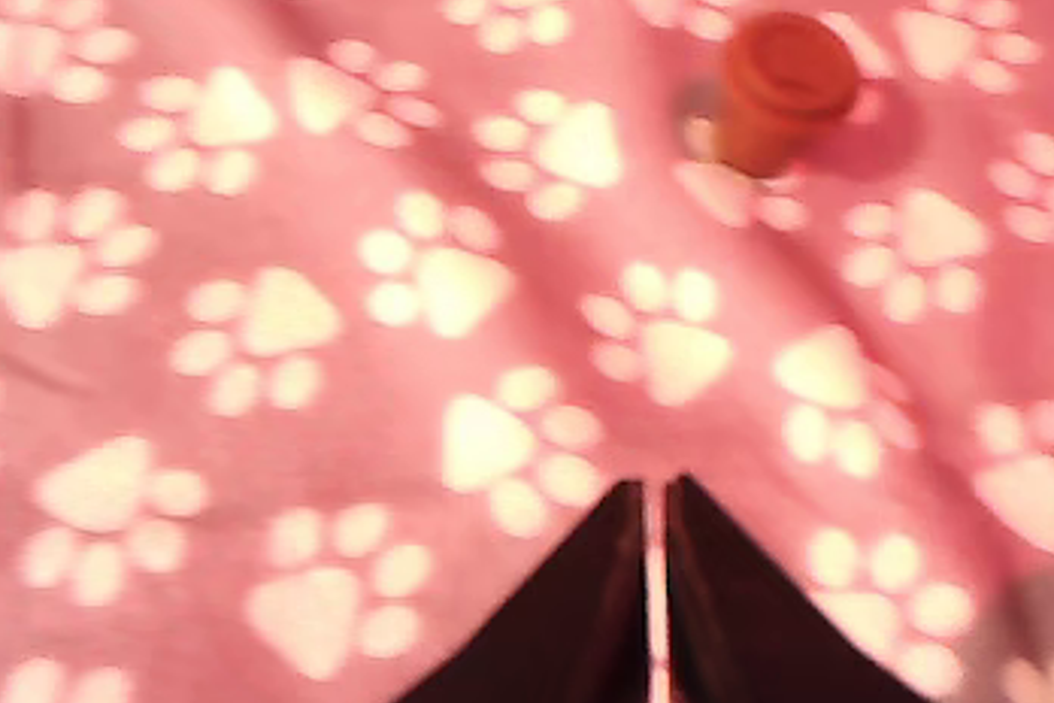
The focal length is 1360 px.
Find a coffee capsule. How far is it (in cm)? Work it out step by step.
Position in the image: (785, 86)
Endpoints: (716, 147), (832, 32)
Size in pixels = √((832 - 716)² + (147 - 32)²) = 163 px
True size ≈ 3.5 cm
Distance = focal length · true size / size in pixels = 1360 · 3.5 / 163 = 29.2 cm
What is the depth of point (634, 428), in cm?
27.7
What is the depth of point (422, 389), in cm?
27.6
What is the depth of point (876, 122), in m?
0.32
